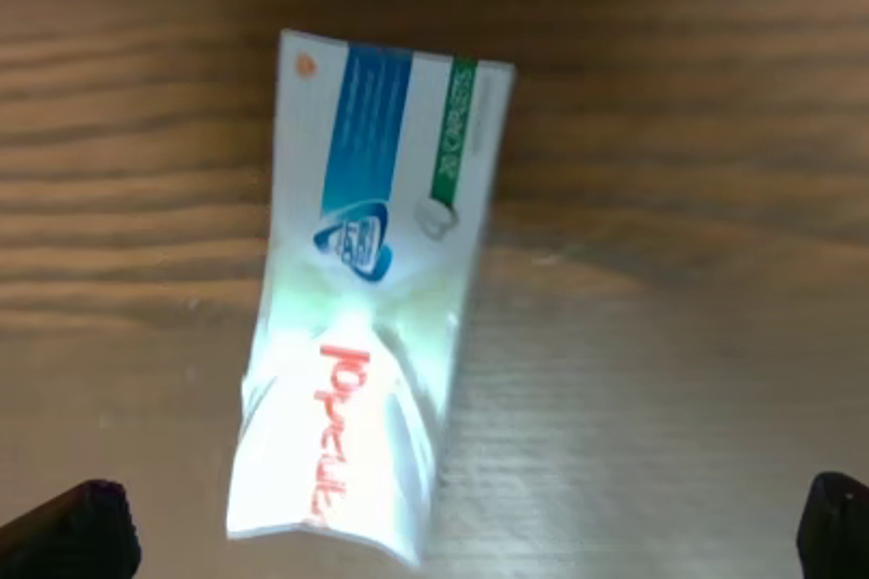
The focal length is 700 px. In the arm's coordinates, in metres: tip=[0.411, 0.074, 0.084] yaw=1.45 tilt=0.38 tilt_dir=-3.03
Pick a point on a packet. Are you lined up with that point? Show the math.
Packet: pixel (390, 113)
Spot straight below the gripper: (479, 361)
Error right in the picture ≈ -0.019 m
Error up in the picture ≈ 0.061 m
Picture right, in the arm's axes = (cos(yaw), sin(yaw)) = (cos(1.45), sin(1.45)) = (0.121, 0.993)
Picture up, in the arm's axes = (-sin(yaw), cos(yaw)) = (-0.993, 0.121)
Move = error right * picture right + error up * picture up = -0.019 * (0.121, 0.993) + 0.061 * (-0.993, 0.121) = (-0.063, -0.011) m
Goal = tip + move = (0.411, 0.074) + (-0.063, -0.011) = (0.348, 0.063) m
Distance to move = sqrt((-0.063)^2 + (-0.011)^2) = 0.064 m
Lined up (within 0.02 m)? 0.064 >= 0.02, so no
